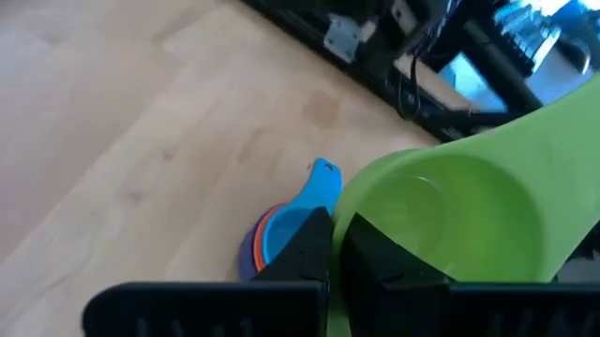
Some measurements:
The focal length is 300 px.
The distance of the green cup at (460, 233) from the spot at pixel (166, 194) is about twenty-three centimetres.
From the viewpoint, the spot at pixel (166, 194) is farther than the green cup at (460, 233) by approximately thirteen centimetres.
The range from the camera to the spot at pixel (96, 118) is twenty-six centimetres.
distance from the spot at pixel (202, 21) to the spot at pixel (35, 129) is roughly twenty-two centimetres
